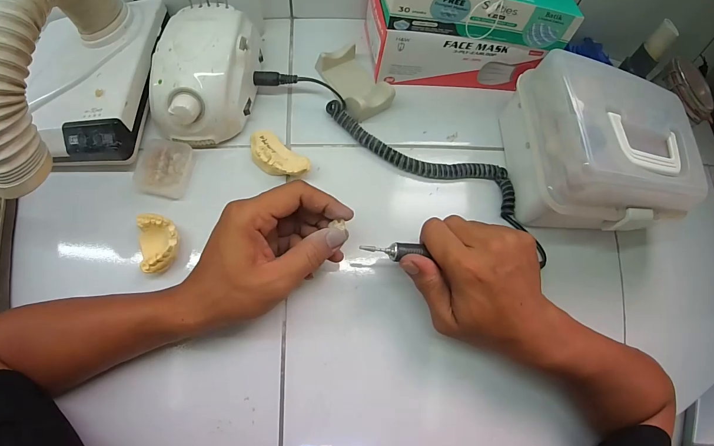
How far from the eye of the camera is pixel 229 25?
11.96 inches

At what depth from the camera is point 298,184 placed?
26.4cm

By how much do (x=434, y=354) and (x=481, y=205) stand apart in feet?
0.519

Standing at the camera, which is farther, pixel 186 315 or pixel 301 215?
pixel 301 215

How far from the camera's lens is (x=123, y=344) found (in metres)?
0.235

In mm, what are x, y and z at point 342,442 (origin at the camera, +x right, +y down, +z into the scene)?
(-4, 200, 286)

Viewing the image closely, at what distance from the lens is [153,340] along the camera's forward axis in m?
0.248

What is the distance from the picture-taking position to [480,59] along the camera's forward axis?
1.150ft

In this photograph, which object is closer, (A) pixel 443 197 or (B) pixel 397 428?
(B) pixel 397 428

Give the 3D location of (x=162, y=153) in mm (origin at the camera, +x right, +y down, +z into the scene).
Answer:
(-193, -68, 320)

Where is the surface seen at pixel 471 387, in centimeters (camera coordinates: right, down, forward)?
(11.2, 15.3, 30.2)

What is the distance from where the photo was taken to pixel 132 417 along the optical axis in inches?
10.03

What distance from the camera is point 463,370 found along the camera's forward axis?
0.305 metres

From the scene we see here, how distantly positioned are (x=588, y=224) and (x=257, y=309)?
1.083ft

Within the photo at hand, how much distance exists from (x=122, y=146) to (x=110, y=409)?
26.1 cm

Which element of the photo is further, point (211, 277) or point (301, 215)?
point (301, 215)

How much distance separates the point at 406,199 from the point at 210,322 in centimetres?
21.6

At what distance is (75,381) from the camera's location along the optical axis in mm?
232

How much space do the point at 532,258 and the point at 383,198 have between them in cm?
15.7

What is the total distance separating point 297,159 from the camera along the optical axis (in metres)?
0.335

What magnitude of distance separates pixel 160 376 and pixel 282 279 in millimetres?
160
